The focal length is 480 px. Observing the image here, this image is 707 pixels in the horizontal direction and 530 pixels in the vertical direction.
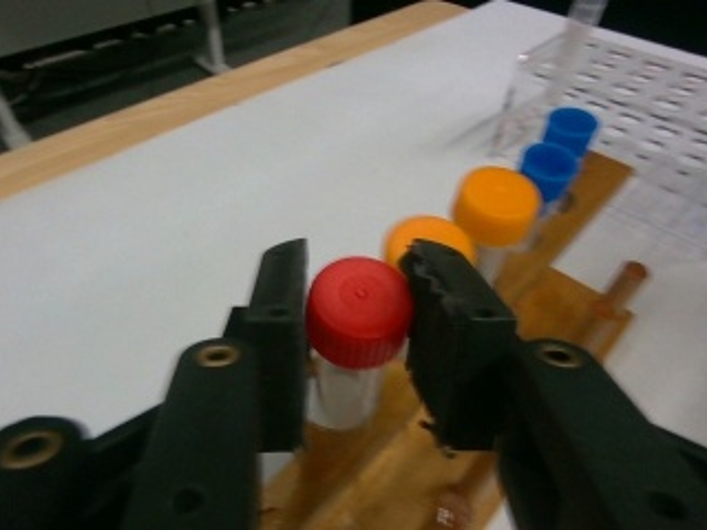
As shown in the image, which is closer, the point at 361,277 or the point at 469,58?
the point at 361,277

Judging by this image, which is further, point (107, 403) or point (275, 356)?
point (107, 403)

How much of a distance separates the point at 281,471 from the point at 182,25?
7.835ft

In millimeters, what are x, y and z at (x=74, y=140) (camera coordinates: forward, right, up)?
(395, -242, 108)

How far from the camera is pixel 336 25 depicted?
2138mm

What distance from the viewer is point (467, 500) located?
17.0cm

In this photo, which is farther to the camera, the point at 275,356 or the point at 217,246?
the point at 217,246

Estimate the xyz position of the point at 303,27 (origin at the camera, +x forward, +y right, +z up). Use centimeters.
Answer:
(212.0, -22.4, 105.9)

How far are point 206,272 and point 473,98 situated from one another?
0.953ft

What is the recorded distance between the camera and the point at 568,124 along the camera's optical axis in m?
0.165

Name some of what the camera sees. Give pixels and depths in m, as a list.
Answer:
- red-capped tube (356,316): 0.086 m
- rack (551,303): 0.250 m

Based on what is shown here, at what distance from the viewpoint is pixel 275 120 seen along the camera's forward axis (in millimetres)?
392

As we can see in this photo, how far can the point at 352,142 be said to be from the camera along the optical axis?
0.374 metres

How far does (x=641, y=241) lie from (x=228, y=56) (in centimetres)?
191.5

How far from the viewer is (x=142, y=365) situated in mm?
226

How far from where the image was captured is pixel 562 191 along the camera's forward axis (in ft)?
0.485

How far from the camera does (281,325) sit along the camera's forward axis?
6.7 centimetres

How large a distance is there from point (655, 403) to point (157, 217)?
11.41 inches
